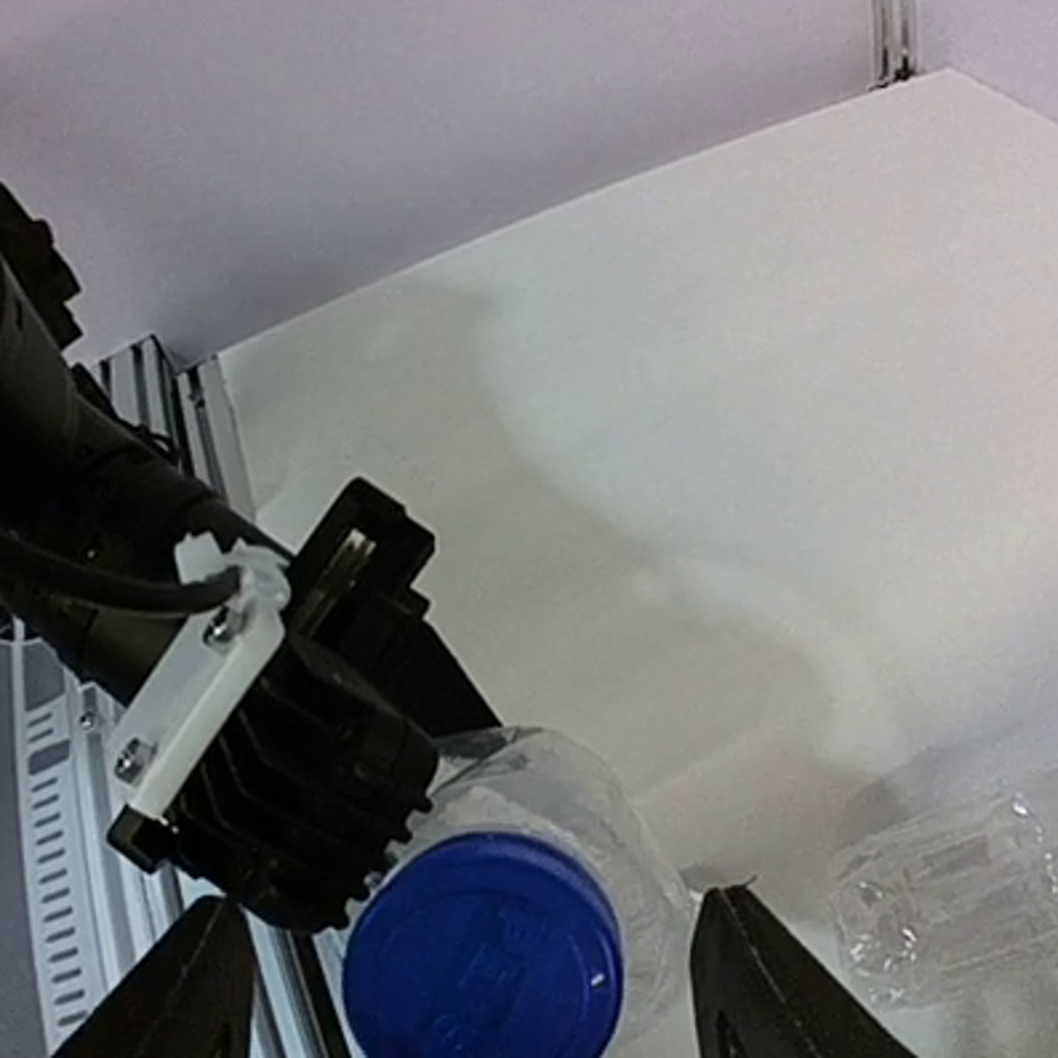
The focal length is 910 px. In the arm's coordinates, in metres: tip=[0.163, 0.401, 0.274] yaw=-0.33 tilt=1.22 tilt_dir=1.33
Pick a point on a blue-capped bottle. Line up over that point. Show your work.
Blue-capped bottle: at (523, 942)
Going straight down, the gripper lands at: (470, 942)
Offset right in the picture ≈ 0.009 m
Offset up in the picture ≈ -0.003 m
Picture right, in the arm's axes = (cos(yaw), sin(yaw)) = (cos(-0.33), sin(-0.33)) = (0.946, -0.324)
Picture up, in the arm's axes = (-sin(yaw), cos(yaw)) = (0.324, 0.946)
Move = offset right × picture right + offset up × picture up = 0.009 × (0.946, -0.324) + (-0.003) × (0.324, 0.946) = (0.008, -0.006) m
Goal = tip + move = (0.163, 0.401) + (0.008, -0.006) = (0.171, 0.395) m
Distance to move = √(0.008² + (-0.006)²) = 0.010 m
Lined up before the move (within 0.02 m)? 0.010 < 0.02, so yes
